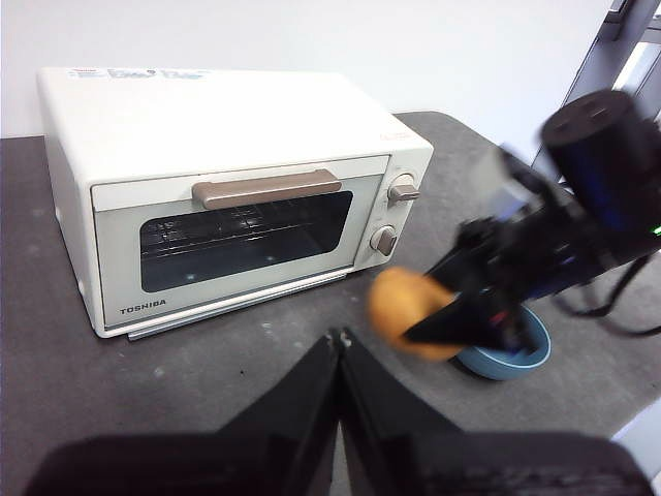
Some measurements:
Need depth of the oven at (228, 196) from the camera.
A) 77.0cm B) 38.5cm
B
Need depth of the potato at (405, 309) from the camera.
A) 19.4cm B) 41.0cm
B
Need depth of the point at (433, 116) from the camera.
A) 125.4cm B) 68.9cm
A
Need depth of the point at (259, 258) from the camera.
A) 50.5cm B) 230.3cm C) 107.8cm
A
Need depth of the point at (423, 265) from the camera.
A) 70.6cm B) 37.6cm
A
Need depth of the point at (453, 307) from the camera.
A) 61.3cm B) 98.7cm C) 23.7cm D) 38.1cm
D
